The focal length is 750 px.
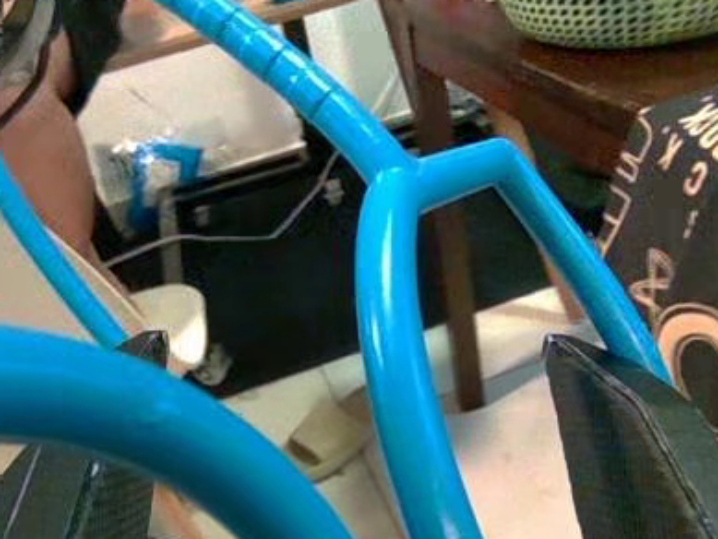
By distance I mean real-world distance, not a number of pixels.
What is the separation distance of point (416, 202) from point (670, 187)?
0.429 metres

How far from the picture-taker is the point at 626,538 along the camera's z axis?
0.086m

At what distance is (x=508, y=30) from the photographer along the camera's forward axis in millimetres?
770

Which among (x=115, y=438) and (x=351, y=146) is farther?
(x=351, y=146)

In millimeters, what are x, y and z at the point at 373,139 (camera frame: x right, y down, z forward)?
(2, -18, 101)

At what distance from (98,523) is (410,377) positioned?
0.035 metres

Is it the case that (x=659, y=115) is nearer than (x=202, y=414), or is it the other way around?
(x=202, y=414)

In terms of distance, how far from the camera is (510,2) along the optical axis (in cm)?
66.2

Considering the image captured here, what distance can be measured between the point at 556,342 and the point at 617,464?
0.020m

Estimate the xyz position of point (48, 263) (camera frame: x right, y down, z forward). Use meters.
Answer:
(-0.077, -0.002, 0.181)

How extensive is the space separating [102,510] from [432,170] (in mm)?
56

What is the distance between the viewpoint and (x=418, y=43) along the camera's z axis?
2.979ft

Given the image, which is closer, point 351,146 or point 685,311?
point 351,146

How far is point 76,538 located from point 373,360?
0.035m

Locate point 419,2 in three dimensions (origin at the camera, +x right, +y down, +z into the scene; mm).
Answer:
(74, -330, 924)

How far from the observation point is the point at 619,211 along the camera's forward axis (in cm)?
54.0

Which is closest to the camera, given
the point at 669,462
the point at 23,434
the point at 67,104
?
the point at 23,434

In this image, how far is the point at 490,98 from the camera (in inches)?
30.64

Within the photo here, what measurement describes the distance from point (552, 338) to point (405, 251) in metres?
0.029

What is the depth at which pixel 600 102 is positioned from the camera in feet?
1.960

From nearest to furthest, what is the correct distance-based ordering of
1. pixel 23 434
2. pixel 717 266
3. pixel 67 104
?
pixel 23 434
pixel 717 266
pixel 67 104

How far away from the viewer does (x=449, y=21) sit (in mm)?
835

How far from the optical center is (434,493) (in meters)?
0.076
